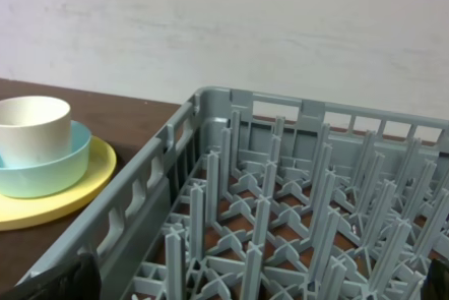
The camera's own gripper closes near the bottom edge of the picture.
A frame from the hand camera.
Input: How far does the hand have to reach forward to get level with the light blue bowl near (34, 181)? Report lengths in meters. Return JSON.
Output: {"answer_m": 0.223}
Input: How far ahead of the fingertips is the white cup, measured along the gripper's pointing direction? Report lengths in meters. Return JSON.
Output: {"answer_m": 0.223}
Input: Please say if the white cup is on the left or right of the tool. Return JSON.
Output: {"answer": "left"}
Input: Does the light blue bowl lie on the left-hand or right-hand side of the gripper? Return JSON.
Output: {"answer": "left"}
